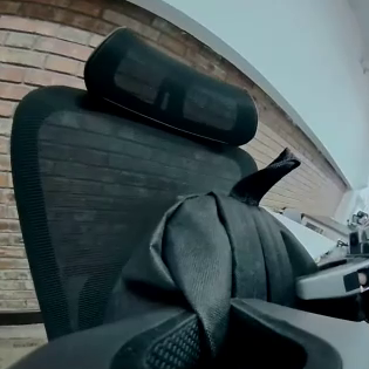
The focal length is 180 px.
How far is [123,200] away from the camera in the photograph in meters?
0.31

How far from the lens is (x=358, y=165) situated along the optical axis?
1.93 metres

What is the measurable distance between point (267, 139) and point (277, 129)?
0.399ft

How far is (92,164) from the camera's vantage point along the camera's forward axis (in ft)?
0.91

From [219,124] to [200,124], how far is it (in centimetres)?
4.1

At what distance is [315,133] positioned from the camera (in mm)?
1093

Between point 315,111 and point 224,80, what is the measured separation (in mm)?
756

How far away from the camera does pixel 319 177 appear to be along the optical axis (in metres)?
1.64

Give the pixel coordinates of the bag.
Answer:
[216,257]

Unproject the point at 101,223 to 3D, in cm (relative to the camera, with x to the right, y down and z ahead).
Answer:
(-14.2, 6.1, 28.7)

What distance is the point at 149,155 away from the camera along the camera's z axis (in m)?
0.33

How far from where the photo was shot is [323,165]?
160.5cm

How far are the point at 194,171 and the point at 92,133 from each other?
0.20 meters

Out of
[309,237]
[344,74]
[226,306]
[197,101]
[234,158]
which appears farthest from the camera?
[344,74]

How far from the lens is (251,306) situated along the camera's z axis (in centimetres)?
7.9

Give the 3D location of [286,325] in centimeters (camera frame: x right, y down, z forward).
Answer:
(4.3, 6.1, 5.3)

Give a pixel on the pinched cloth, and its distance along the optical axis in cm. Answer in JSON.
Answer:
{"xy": [205, 320], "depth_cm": 7.7}

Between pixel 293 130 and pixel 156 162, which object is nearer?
pixel 156 162

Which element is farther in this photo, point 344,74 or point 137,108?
point 344,74
